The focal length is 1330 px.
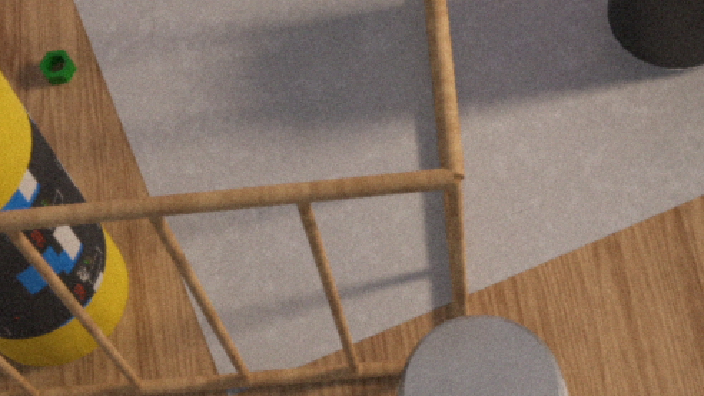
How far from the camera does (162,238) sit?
457 millimetres

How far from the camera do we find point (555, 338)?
61.2 cm

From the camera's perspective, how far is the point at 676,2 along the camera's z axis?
607 mm

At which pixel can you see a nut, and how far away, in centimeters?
(53, 60), 69.7 centimeters

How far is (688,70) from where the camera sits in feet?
2.172

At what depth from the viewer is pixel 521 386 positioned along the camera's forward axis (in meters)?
0.475
